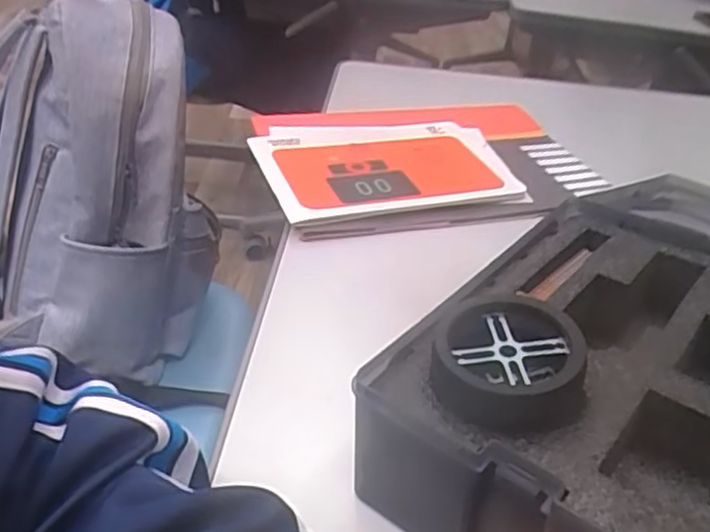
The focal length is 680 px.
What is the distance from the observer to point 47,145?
0.663m

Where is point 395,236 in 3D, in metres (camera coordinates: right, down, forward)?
(0.032, -0.023, 0.526)

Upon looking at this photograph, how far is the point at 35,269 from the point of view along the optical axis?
0.679 meters

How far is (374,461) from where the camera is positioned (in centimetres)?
30.3

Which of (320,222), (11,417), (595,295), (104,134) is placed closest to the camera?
(11,417)

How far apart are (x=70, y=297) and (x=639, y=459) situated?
549 millimetres

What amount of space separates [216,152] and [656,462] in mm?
1709

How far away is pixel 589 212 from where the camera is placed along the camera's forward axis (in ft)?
1.405

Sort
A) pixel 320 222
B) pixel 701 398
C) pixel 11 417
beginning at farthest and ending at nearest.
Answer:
pixel 320 222
pixel 701 398
pixel 11 417

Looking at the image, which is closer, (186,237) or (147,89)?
(147,89)

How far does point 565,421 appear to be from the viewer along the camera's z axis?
0.277 metres

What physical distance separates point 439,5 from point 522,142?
0.645 metres

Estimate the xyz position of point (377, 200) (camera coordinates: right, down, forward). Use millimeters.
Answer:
(18, -51, 538)

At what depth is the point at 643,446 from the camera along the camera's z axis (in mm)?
304

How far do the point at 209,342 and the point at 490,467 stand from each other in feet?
1.838

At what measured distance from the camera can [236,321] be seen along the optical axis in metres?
0.796

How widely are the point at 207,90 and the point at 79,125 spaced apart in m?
0.702

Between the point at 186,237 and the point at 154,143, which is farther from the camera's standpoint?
the point at 186,237

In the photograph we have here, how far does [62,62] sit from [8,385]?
0.468m

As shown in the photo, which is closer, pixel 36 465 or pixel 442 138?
pixel 36 465

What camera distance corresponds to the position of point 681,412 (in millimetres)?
291

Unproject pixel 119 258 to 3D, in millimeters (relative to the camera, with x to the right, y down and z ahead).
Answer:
(-223, -7, 659)

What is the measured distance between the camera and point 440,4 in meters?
1.216
